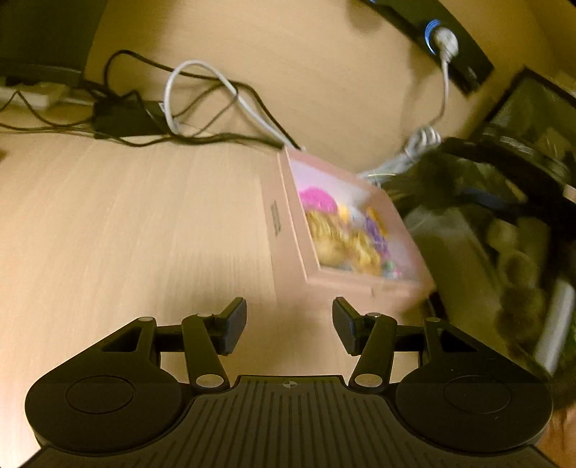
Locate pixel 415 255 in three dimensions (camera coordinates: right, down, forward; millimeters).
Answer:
(186, 20, 356)

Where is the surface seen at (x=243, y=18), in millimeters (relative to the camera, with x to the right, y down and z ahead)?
(-55, -306, 279)

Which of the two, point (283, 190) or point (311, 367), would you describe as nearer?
point (311, 367)

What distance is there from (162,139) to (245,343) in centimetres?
29.2

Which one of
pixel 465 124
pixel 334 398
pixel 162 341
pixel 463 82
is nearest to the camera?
pixel 334 398

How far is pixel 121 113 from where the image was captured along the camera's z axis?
287 millimetres

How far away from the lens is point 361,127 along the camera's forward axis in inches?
17.04

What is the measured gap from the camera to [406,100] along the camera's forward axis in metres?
0.39

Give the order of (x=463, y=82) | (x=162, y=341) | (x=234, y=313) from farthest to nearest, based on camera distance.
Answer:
(x=463, y=82) → (x=234, y=313) → (x=162, y=341)

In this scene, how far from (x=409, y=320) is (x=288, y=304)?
0.20m

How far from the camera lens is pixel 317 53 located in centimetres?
33.0

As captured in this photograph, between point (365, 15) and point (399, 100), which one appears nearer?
point (365, 15)

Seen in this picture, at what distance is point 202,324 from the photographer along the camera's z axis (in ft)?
0.31

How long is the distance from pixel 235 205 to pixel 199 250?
0.09 meters

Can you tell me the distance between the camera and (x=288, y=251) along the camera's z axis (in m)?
0.28

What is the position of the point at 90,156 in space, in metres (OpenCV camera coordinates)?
(-0.234, -0.103, 0.257)

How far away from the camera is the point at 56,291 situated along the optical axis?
157mm

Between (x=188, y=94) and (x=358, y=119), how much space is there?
0.28 meters

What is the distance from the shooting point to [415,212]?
0.45 m

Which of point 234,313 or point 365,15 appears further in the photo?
point 365,15

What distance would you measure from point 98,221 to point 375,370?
25.8cm

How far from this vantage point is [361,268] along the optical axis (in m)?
0.33

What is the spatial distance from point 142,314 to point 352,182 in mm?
350
